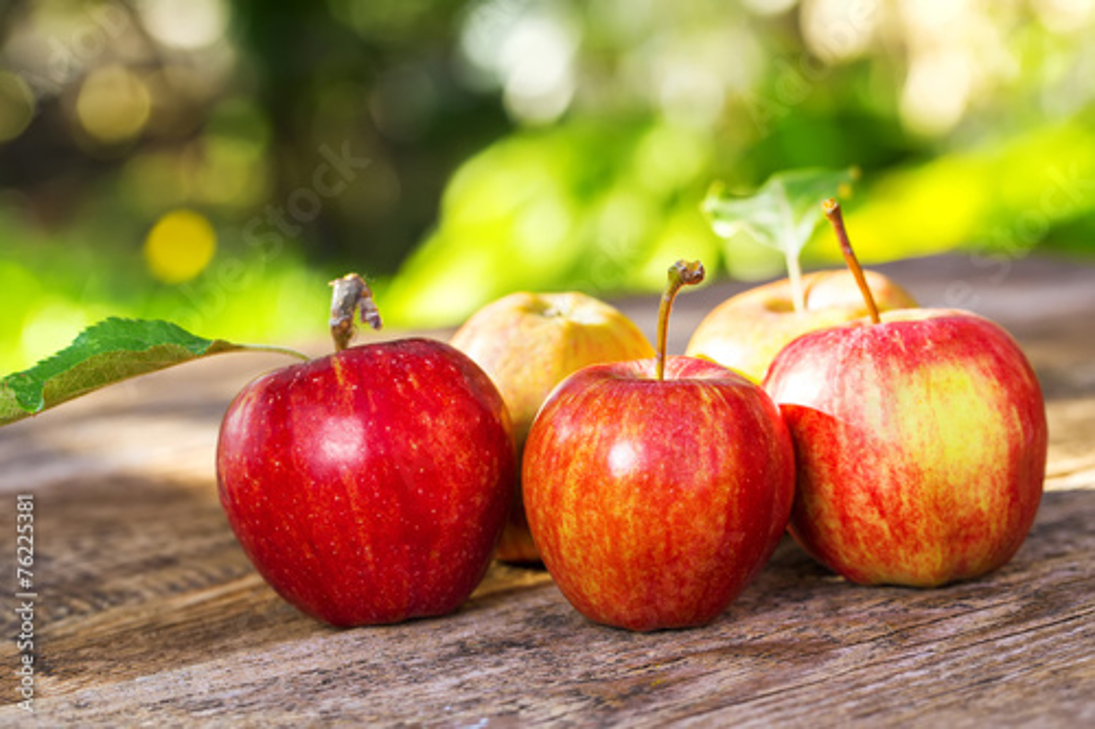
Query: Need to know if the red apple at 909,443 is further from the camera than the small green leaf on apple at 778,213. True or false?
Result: False.
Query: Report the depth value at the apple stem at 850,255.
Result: It's roughly 484 mm from the lens.
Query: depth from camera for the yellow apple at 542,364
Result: 507 mm or so.
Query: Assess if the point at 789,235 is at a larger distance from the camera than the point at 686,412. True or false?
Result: True.
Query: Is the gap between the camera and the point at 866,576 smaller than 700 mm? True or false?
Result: True.
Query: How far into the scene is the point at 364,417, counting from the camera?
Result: I'd estimate 452 mm.
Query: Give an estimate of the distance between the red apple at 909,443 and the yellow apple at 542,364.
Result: Estimated: 106 mm.
